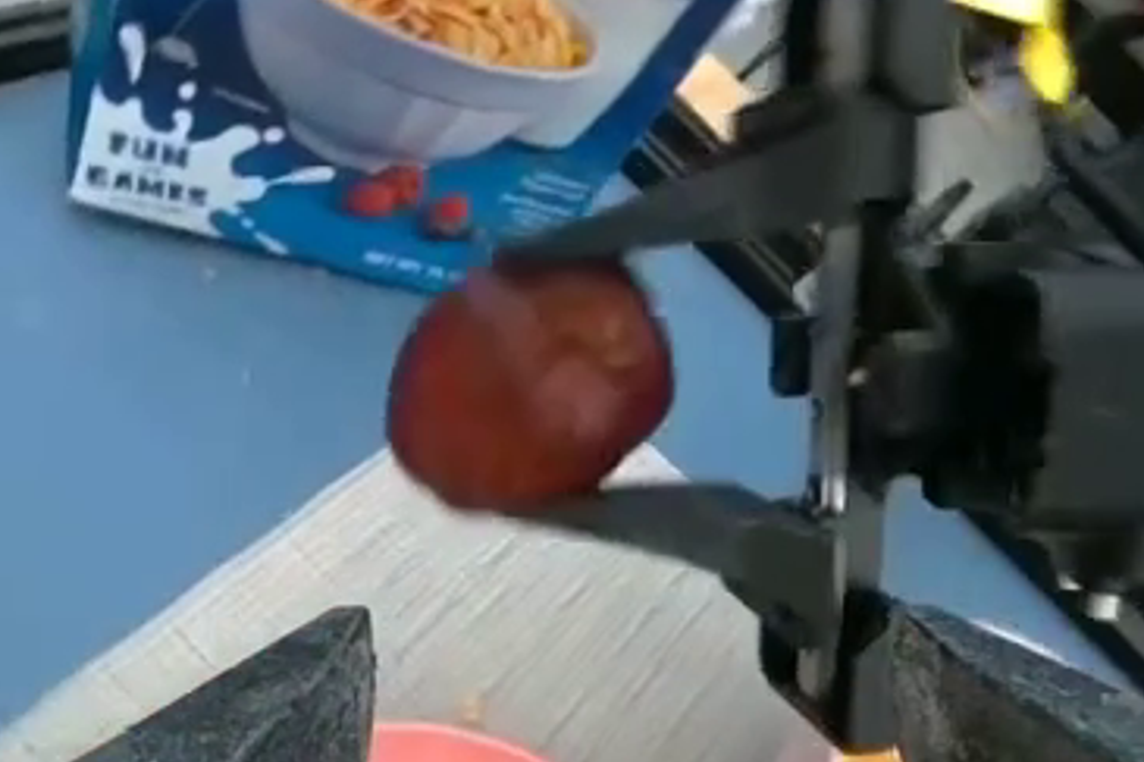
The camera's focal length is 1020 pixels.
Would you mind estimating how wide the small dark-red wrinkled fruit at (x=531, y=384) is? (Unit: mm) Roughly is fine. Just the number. 67
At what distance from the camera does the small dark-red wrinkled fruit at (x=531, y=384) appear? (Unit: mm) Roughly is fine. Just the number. 222
